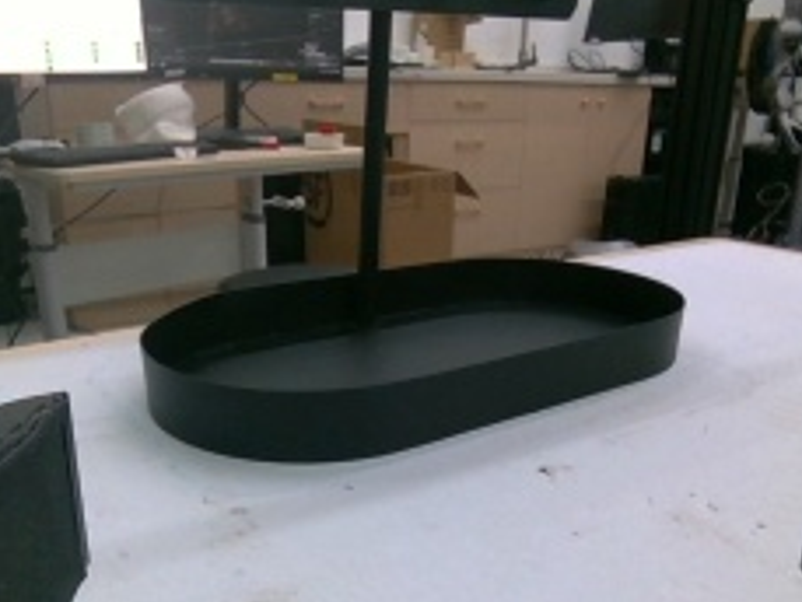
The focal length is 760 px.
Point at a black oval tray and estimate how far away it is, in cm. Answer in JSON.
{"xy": [355, 365], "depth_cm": 39.3}
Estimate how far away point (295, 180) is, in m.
2.416
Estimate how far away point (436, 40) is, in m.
2.998
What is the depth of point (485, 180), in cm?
300.6
